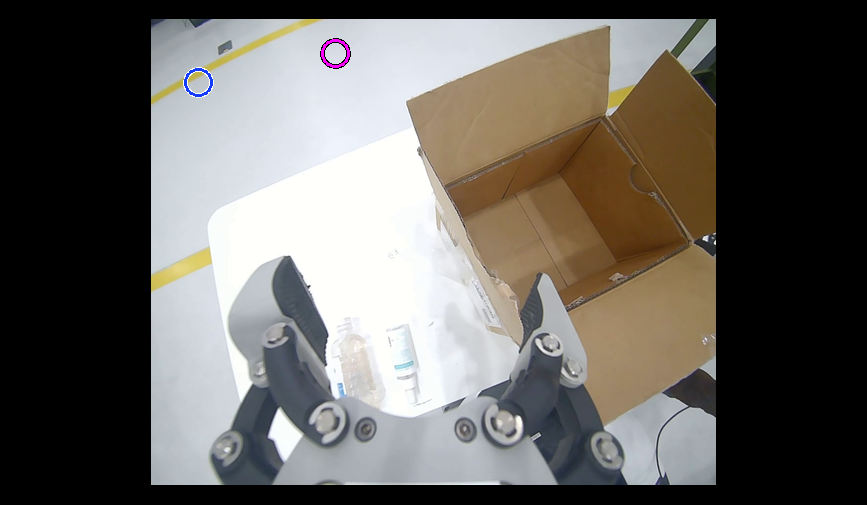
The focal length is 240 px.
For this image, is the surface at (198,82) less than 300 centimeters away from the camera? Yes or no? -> yes
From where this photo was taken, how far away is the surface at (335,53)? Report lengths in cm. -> approx. 133 centimeters
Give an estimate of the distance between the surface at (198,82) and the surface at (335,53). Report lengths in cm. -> approx. 89 centimeters
